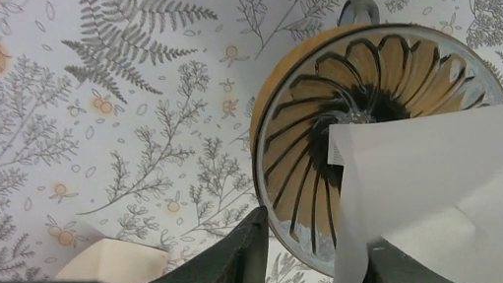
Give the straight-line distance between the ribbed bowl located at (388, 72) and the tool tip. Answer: Around 3.0 inches
